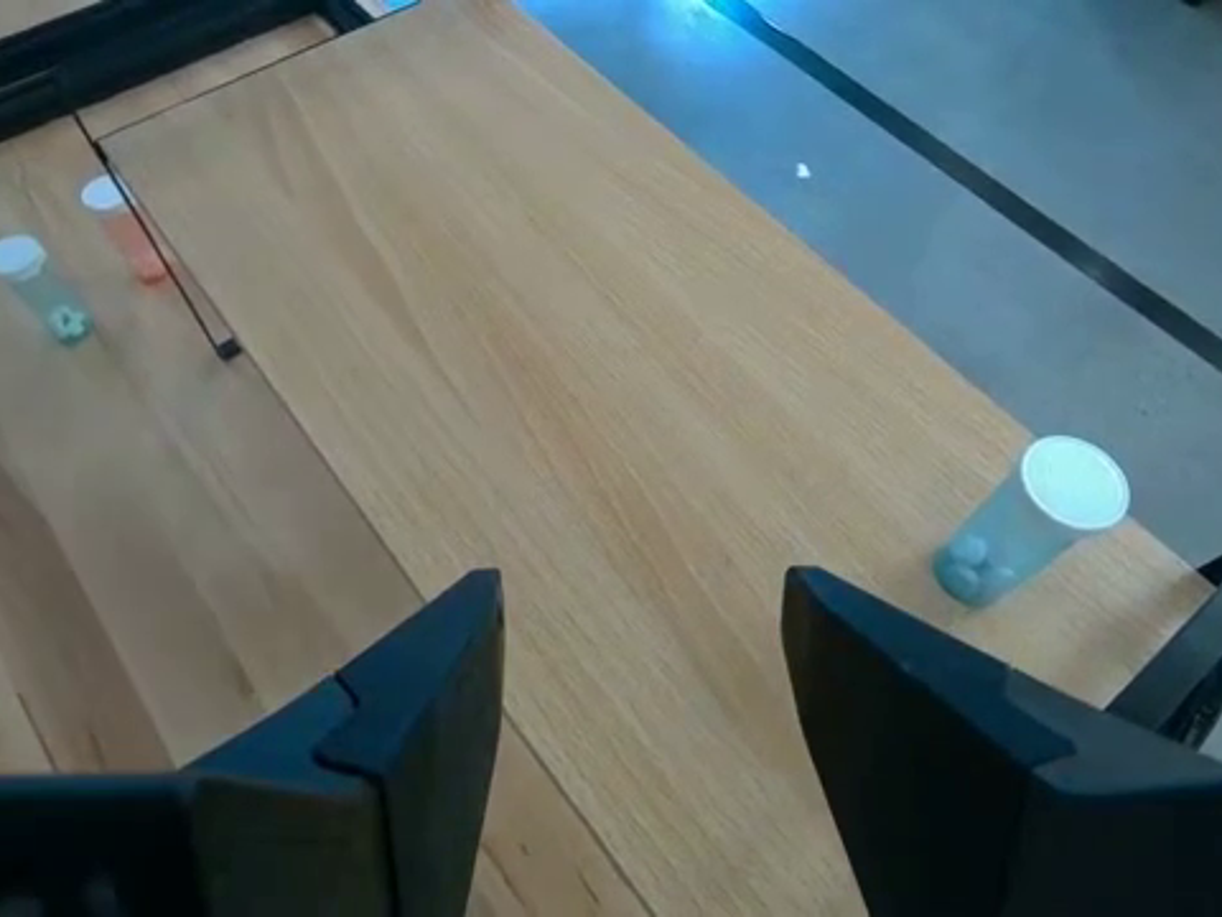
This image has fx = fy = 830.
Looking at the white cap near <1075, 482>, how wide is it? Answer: 1.0 inches
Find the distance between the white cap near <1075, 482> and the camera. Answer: The white cap near <1075, 482> sits about 7.9 inches away.
